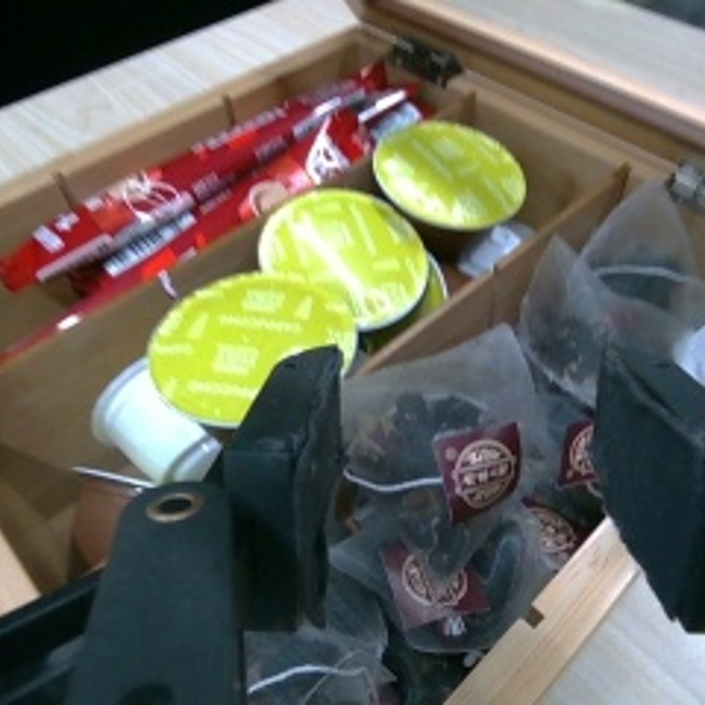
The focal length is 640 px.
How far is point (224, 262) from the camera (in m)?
0.200
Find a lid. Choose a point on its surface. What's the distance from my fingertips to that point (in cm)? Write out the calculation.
Where the fingertips would meet: at (463, 389), depth ≈ 11.2 cm
Lid: at (251, 318), depth ≈ 16.8 cm
Forward = object depth - fingertip depth = 16.8 - 11.2 = 5.6 cm
Right of the fingertips ≈ -5.1 cm
Down from the fingertips ≈ -1.5 cm
Total distance = √(forward² + right² + down²) = √(5.6² + (-5.1)² + (-1.5)²) = 7.7 cm
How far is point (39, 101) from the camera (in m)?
0.392
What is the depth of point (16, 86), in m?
0.578
